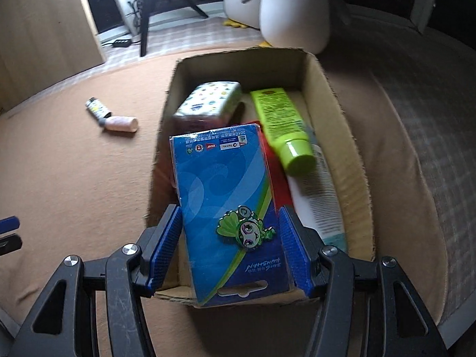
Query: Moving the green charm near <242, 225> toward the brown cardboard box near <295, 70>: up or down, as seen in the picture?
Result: up
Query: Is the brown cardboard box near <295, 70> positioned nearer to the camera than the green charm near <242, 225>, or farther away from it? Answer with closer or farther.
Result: farther
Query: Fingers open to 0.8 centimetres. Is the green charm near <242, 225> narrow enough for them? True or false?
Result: false
